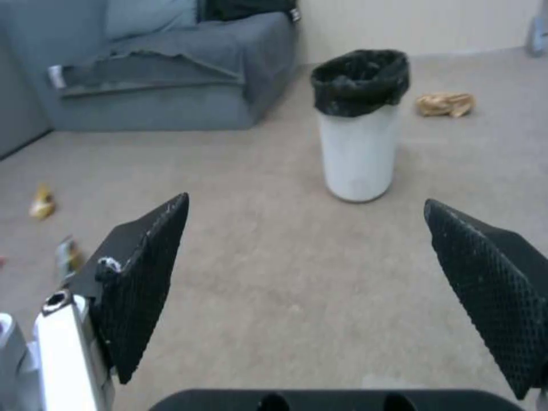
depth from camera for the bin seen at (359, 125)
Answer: 66.6 cm.
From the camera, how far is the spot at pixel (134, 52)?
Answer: 123.2 cm.
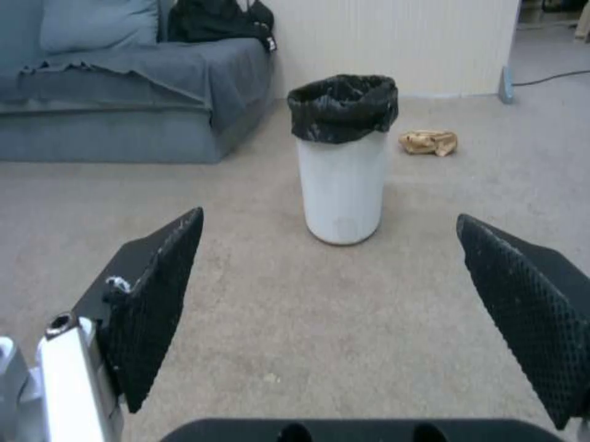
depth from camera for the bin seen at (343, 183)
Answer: 64.2 cm.
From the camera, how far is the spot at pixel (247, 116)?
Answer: 133.7 cm.
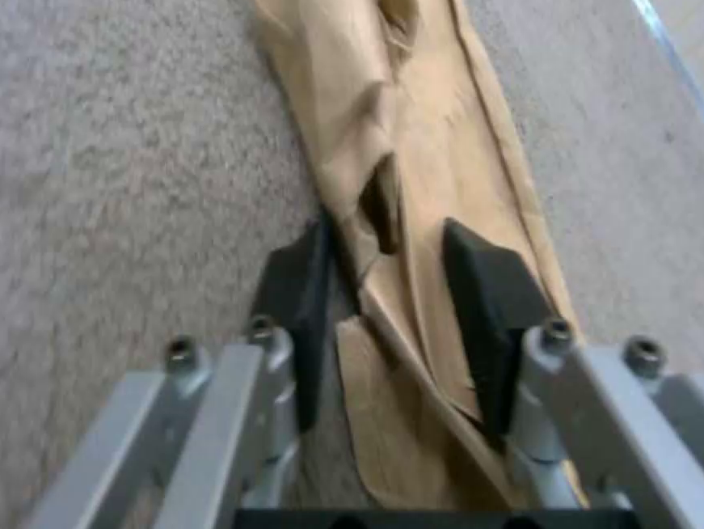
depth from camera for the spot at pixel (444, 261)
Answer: 13.6 cm.
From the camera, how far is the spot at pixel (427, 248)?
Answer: 13.9 cm.
